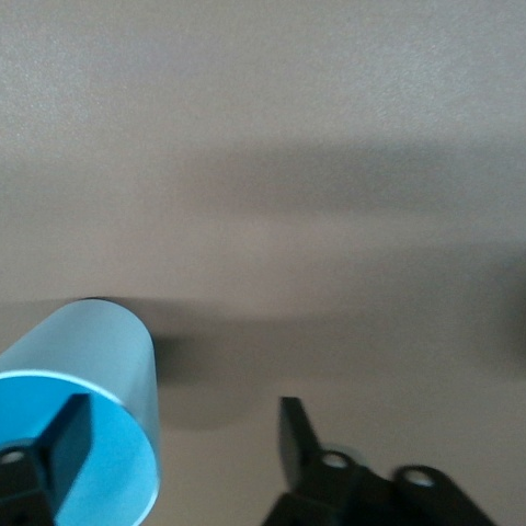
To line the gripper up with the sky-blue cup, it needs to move 3.3cm to the left.
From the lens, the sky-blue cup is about 15.3cm away.
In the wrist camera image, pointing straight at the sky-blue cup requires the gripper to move up.
